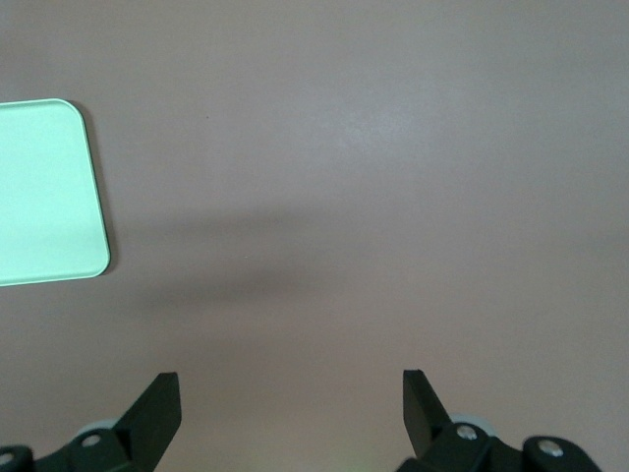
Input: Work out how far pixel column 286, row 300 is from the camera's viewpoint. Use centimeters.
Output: about 60.9 centimeters
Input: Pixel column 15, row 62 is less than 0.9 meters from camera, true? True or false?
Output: true
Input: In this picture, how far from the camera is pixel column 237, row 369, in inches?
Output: about 24.8 inches
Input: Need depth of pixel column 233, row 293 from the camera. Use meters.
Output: about 0.606 meters
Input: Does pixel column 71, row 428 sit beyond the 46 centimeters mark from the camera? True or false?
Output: true
